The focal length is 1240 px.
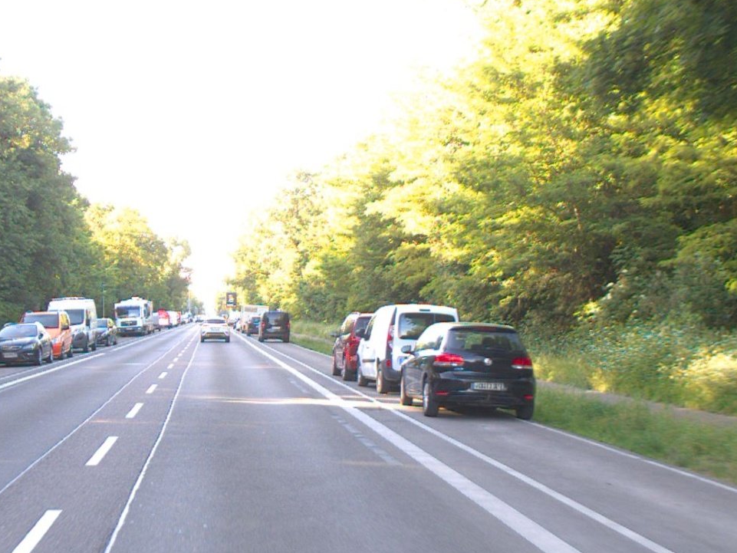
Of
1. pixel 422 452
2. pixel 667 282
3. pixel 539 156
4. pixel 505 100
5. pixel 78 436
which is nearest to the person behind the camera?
pixel 422 452

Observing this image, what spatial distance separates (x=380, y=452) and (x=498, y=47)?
2656cm

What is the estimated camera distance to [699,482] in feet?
39.4

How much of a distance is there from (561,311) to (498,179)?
6021 millimetres

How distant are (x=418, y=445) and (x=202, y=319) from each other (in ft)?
202

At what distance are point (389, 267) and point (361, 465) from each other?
50.9m

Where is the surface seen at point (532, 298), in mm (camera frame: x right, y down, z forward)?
(6243, 836, 48353)

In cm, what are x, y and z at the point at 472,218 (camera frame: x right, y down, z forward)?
(330, -178, 4036)

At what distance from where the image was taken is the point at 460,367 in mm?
19604

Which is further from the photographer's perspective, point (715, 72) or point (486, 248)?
point (486, 248)

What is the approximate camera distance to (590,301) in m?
39.3

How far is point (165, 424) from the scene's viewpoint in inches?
668

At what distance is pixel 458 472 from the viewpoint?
1227 cm

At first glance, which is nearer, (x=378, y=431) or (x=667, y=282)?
(x=378, y=431)

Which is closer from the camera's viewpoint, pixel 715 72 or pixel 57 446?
pixel 57 446

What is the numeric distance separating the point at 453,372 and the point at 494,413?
3.78ft

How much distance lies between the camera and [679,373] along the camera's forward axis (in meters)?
25.3

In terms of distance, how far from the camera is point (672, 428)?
17053 millimetres

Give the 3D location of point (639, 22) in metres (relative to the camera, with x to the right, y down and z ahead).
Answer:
(3.90, -3.49, 18.52)

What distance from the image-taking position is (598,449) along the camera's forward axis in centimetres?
1473

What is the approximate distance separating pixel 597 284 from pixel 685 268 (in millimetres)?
8457

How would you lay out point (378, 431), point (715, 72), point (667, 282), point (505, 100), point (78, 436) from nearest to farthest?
point (78, 436)
point (378, 431)
point (715, 72)
point (667, 282)
point (505, 100)

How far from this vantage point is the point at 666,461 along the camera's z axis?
542 inches
